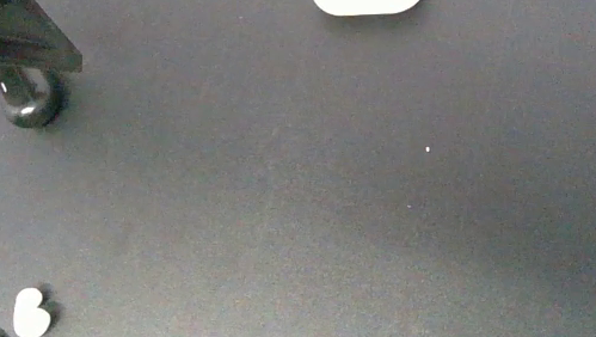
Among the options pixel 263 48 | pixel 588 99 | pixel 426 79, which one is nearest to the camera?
pixel 588 99

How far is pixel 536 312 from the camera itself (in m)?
0.23

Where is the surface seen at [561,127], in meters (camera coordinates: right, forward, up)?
(0.126, 0.249, 0.020)

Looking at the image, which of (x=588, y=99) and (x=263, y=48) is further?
(x=263, y=48)

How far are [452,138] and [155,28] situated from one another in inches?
8.31

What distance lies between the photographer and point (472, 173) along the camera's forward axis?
0.26 metres

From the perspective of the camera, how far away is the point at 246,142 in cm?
29.7

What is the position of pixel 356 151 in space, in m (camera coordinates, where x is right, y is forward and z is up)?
(0.031, 0.276, 0.010)

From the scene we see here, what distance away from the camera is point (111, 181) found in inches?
12.46

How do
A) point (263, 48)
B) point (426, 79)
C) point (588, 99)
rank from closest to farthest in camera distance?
point (588, 99)
point (426, 79)
point (263, 48)

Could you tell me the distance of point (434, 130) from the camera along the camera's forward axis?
0.27 metres

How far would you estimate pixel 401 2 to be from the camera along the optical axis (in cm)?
28.3

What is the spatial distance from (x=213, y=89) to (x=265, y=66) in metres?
0.04

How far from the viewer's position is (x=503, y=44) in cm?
27.1

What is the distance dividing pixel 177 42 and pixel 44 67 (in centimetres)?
8.4

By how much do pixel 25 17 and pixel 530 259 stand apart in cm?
29.0

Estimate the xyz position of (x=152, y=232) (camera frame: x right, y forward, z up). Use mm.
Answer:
(-83, 296, -36)

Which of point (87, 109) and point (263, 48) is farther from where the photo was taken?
point (87, 109)

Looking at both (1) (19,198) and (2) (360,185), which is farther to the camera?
(1) (19,198)

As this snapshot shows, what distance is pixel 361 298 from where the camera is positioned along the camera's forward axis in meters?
0.25

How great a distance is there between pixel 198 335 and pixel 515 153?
18.1 centimetres

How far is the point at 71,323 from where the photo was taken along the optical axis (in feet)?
0.96

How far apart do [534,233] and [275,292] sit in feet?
0.41
